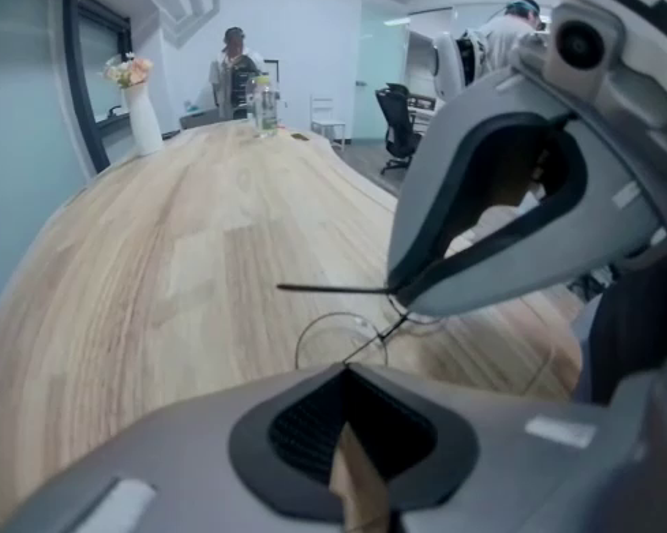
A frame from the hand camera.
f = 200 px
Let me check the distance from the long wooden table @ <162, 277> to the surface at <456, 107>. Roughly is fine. 25 centimetres
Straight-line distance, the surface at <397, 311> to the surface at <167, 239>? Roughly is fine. 25 centimetres
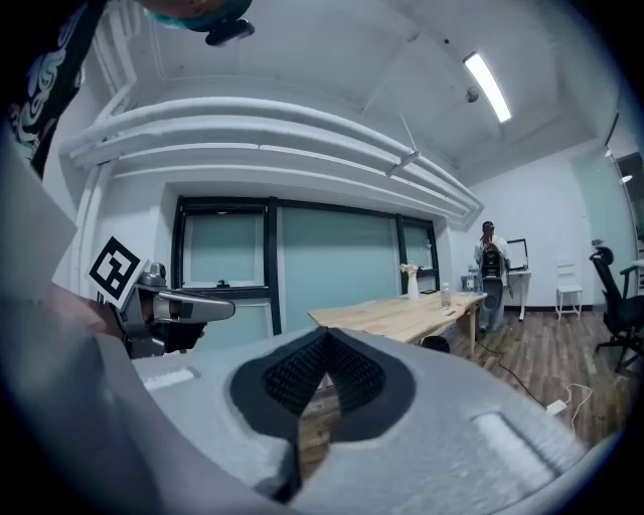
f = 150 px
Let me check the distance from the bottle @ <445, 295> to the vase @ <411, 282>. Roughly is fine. 45 centimetres
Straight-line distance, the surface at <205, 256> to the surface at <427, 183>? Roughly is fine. 264 centimetres
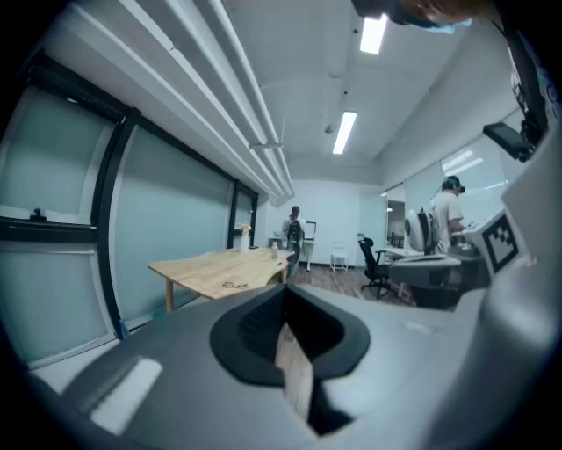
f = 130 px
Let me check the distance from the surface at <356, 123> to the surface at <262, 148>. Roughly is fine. 243 centimetres
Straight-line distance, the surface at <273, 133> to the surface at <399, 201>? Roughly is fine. 381 centimetres
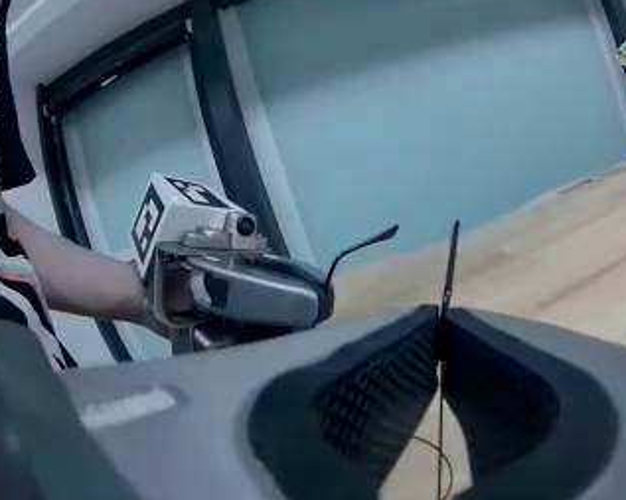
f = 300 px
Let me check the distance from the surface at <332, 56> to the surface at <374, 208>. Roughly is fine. 60 centimetres
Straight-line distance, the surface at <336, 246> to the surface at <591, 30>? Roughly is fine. 150 centimetres
